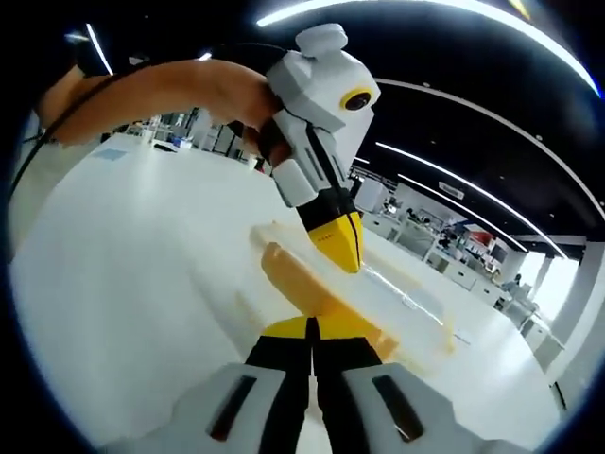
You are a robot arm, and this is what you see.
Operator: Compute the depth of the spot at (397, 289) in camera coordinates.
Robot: 406 mm
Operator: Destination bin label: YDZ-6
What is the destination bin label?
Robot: YDZ-6
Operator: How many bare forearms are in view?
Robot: One
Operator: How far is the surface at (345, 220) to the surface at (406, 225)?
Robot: 2142 mm
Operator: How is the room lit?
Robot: Bright strip lights on a dark ceiling light the room.
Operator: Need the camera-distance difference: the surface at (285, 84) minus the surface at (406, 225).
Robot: -1937 mm
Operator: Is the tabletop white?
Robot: Yes, the tabletop is white.
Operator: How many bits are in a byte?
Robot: Eight bits
